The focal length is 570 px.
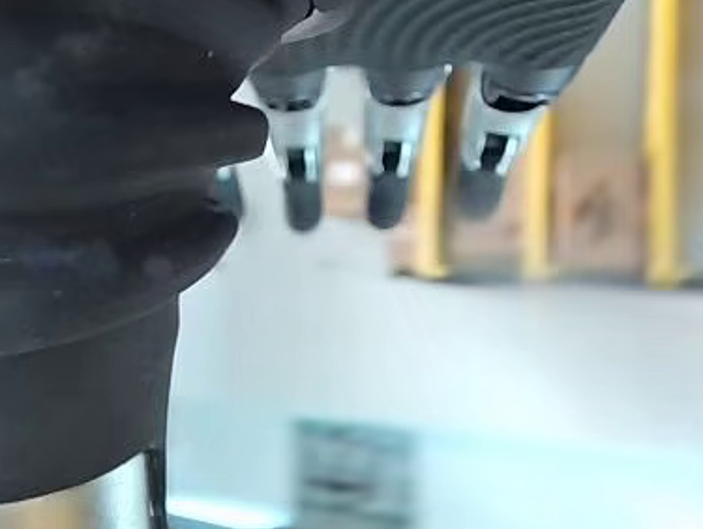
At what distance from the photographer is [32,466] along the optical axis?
71 mm

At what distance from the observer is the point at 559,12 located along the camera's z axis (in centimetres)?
8.8

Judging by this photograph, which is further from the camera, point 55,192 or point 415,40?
point 415,40

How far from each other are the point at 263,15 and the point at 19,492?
68 millimetres

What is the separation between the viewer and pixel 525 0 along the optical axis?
83 mm

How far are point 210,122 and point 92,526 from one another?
0.06 metres

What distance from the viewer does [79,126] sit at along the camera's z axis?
5.1cm

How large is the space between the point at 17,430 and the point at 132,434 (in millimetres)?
18

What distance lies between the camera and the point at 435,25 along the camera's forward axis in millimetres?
90

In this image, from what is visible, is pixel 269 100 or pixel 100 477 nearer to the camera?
pixel 100 477

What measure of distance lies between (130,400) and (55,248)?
0.03 meters

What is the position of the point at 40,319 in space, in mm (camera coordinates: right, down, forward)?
(-33, 6, 58)

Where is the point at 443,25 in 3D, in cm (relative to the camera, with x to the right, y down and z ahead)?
(1.4, -3.7, 9.0)

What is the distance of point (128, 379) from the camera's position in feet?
0.25

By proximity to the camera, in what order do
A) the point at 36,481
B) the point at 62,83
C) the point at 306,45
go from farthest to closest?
the point at 306,45 → the point at 36,481 → the point at 62,83

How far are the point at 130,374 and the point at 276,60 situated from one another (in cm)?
6.6

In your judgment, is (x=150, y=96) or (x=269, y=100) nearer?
(x=150, y=96)

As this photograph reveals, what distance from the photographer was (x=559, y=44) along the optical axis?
0.10 meters

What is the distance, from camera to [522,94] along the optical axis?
0.393 feet

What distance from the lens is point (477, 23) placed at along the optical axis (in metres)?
0.09

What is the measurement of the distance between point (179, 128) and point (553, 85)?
0.275ft

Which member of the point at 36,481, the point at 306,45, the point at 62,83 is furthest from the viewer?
the point at 306,45

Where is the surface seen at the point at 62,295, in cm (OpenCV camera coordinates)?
(-3.1, 0.3, 5.9)
